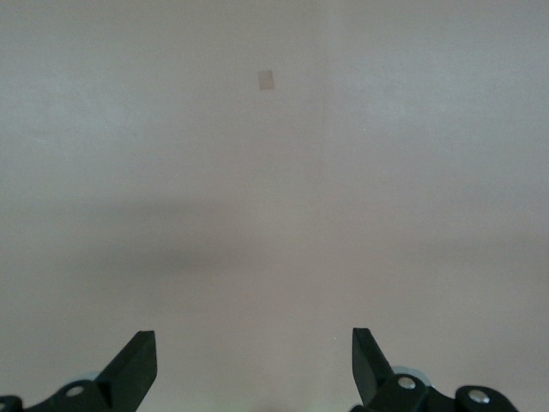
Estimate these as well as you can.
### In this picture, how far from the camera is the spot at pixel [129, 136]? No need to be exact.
22 inches.

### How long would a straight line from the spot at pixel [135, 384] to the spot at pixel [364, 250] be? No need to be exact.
20 inches.

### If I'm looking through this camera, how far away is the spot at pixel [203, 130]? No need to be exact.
21 inches.

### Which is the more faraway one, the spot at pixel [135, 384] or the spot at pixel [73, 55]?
The spot at pixel [73, 55].

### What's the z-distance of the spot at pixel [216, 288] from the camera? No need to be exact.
24 inches.

